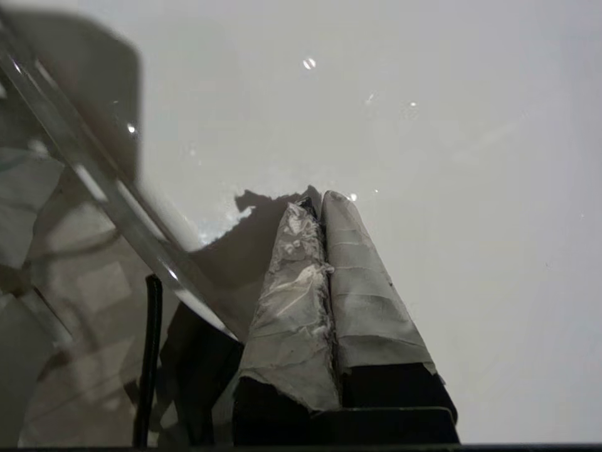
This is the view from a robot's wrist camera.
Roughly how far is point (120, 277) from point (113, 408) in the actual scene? 0.243m.
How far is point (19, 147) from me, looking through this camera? 0.533m.
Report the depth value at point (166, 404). 0.744m.
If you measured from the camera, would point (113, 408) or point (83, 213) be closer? Point (83, 213).
